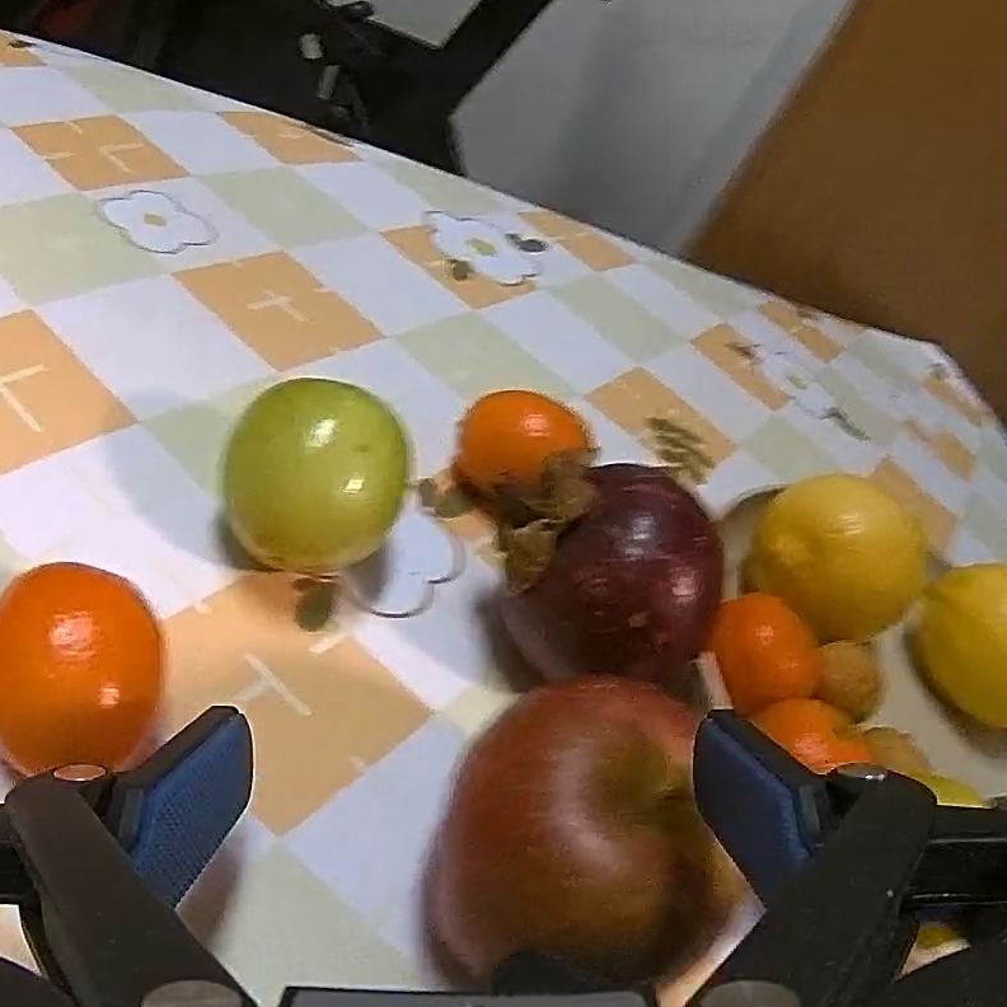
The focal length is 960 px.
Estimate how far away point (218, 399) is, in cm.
26.9
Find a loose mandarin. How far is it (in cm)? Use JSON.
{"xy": [71, 666], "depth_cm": 15.5}
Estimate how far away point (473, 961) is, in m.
0.157
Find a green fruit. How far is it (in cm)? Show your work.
Pixel: (313, 476)
Opposite edges: (291, 570), (338, 381)
Apparent size = sqrt((338 - 291)^2 + (570 - 381)^2) = 195 px
True size ≈ 4.5 cm
Distance = focal length * true size / apparent size = 960 * 4.5 / 195 = 22.2 cm
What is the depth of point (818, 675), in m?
0.256
